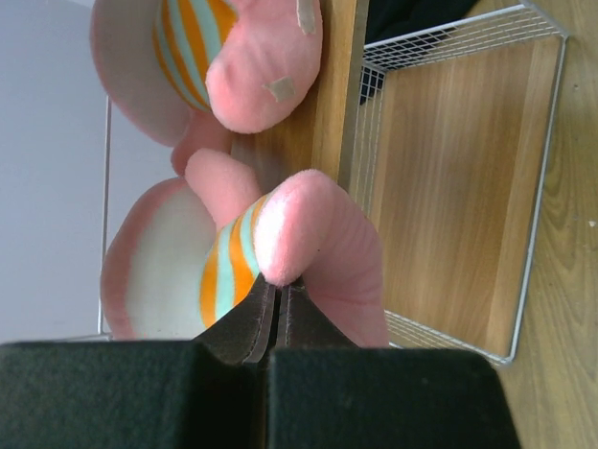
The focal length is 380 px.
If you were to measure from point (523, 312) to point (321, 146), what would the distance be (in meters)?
0.280

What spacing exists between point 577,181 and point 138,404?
1.261ft

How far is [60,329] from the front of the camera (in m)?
0.538

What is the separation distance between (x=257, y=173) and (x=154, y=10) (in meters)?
0.104

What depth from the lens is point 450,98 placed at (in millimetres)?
396

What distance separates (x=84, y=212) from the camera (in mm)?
585

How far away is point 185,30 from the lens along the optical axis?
0.171m

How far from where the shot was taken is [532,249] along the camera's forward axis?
0.341 meters

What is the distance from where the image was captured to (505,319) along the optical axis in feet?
1.144

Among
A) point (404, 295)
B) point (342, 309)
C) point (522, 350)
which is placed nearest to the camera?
point (342, 309)

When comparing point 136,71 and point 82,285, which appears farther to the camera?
point 82,285

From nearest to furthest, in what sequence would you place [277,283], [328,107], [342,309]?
1. [277,283]
2. [342,309]
3. [328,107]

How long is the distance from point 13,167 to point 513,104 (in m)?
0.642

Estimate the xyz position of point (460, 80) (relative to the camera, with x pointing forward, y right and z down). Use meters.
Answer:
(0.387, 0.167, -0.149)

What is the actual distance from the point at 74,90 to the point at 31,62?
6.5 cm

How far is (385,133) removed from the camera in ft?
1.527

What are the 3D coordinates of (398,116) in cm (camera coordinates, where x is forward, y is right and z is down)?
(45.1, 11.9, -12.9)

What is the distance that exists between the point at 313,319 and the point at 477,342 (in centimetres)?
34.3

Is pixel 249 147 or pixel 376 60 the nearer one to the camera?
pixel 249 147

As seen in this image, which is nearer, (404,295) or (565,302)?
(565,302)

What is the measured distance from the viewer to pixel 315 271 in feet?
0.426

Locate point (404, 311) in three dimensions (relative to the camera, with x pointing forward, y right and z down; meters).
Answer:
(0.441, 0.125, 0.102)

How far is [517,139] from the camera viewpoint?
0.345m
